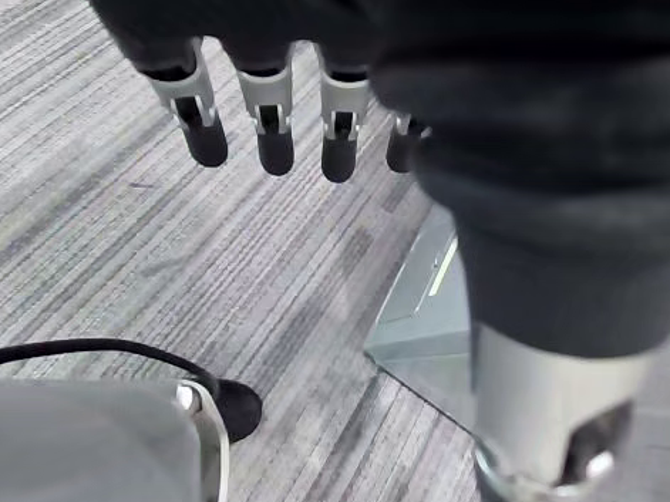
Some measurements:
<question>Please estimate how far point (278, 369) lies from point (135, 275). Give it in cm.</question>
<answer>19.6 centimeters</answer>
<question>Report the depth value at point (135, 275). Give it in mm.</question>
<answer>485 millimeters</answer>
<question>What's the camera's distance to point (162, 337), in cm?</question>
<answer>47.8 centimeters</answer>
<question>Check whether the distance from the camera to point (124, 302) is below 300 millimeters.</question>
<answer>No</answer>
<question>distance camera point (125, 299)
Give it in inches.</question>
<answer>18.7 inches</answer>
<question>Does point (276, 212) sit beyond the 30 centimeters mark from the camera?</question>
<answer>Yes</answer>
